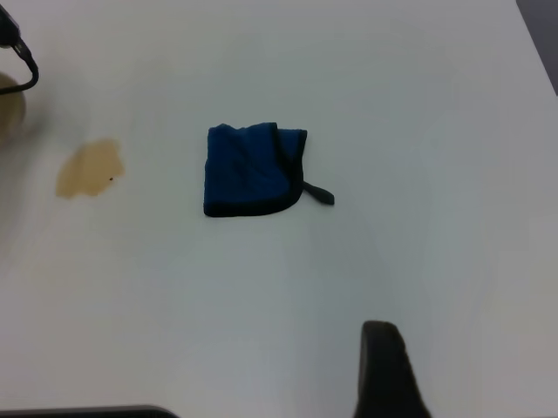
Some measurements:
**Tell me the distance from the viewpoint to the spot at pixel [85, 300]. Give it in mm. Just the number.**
507

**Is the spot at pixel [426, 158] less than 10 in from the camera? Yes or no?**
No.

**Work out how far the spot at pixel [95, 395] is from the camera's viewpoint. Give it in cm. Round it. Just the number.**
46

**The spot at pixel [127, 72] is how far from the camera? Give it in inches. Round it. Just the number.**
27

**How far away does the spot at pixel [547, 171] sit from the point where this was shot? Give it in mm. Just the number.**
565

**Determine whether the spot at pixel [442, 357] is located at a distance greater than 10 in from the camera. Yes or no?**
Yes.

